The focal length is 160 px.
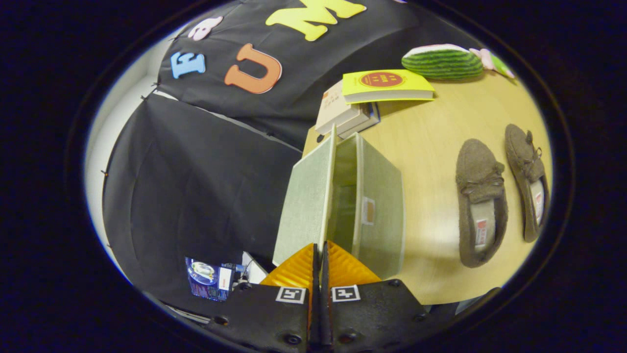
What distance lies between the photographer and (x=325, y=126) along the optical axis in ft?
1.64

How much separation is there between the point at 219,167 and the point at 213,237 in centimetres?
53.9

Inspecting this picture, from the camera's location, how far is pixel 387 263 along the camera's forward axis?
0.721ft

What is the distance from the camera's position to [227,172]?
92.3cm

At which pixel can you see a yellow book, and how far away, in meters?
(387, 86), 0.338 meters

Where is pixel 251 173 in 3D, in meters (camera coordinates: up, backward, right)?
(0.070, -1.005, -0.456)

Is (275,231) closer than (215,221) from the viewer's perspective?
No

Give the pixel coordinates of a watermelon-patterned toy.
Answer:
(443, 61)

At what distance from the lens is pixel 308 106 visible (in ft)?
2.47

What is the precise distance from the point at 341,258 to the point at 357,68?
28.76 inches

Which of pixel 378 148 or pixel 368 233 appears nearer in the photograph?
pixel 368 233

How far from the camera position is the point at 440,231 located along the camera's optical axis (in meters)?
0.22

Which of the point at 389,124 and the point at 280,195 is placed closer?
the point at 389,124

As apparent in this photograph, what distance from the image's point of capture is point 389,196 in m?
0.27

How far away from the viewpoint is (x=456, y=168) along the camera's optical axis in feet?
0.76

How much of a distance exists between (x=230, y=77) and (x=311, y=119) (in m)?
0.56

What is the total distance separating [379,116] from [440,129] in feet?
0.76

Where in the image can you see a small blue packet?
[210, 279]

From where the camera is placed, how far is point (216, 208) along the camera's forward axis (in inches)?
34.99

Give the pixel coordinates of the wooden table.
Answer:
[431, 142]

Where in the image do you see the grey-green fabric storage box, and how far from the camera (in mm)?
(384, 215), 239 mm

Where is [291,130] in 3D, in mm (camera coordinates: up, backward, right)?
(384, -970, -177)
